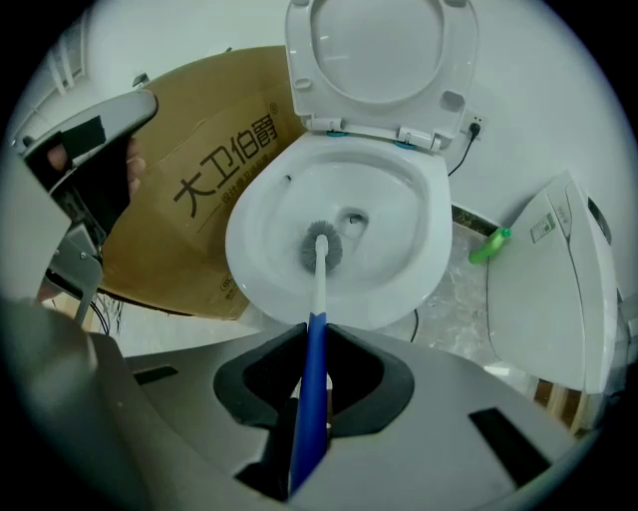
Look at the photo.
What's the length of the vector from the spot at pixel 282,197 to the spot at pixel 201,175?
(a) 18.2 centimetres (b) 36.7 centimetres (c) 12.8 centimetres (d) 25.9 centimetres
a
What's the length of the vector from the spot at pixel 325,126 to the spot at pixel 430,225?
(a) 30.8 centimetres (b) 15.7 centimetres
a
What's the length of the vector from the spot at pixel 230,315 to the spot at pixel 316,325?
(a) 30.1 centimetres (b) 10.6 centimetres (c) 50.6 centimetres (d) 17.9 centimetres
c
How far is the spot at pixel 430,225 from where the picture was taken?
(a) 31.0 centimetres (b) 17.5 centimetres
b
